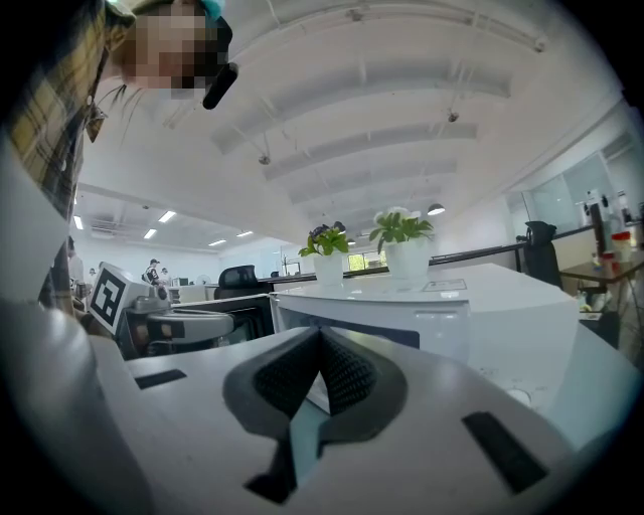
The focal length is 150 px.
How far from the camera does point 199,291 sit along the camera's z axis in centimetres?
130.0

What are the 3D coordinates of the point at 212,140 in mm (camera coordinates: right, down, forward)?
(-2023, -2085, 2028)

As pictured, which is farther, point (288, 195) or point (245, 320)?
point (288, 195)

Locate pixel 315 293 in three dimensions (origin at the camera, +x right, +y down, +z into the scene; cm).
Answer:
(-1.3, 6.9, 25.5)

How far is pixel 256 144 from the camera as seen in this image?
2.354 metres

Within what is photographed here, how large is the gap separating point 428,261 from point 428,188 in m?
5.222

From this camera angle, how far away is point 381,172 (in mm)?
3643

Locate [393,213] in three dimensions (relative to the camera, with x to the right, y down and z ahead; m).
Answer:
(0.137, -0.077, 0.272)

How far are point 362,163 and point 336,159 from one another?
684 millimetres

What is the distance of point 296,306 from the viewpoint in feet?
0.878

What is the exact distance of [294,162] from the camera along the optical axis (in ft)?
10.641

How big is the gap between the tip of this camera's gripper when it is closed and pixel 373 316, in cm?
8.3

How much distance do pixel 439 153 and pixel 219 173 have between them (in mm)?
5000

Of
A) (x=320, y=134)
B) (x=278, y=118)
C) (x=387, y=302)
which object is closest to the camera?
(x=387, y=302)

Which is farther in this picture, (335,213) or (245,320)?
(335,213)

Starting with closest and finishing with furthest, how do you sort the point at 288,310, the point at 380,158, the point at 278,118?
the point at 288,310
the point at 278,118
the point at 380,158

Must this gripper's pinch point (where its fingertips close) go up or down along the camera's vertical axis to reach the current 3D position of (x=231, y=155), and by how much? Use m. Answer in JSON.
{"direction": "up", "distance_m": 2.052}

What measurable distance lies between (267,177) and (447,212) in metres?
5.663

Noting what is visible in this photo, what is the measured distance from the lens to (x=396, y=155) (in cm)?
307.1

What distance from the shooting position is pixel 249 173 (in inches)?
121.27

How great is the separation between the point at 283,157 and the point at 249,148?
0.776m

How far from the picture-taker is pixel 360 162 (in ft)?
11.070

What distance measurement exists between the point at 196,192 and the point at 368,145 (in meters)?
3.601

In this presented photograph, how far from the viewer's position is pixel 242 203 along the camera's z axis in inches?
124.80

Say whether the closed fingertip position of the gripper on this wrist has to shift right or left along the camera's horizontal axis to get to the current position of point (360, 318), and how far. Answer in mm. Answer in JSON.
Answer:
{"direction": "right", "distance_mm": 53}

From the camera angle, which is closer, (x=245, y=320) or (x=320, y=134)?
(x=245, y=320)

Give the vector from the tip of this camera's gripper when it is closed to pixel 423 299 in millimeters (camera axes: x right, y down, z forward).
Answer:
(99, -11, 15)
